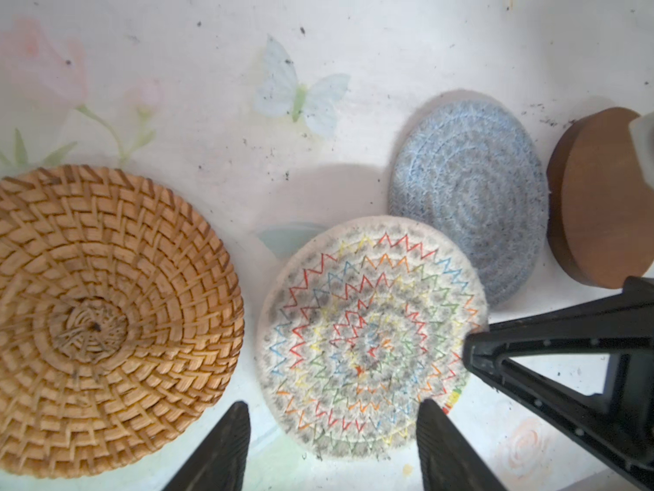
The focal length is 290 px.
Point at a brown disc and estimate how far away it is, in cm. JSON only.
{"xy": [85, 309], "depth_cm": 10.8}
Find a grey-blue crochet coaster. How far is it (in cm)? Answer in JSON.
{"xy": [469, 179], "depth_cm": 16.1}
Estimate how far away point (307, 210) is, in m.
0.137
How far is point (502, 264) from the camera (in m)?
0.169
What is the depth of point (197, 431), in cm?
12.6
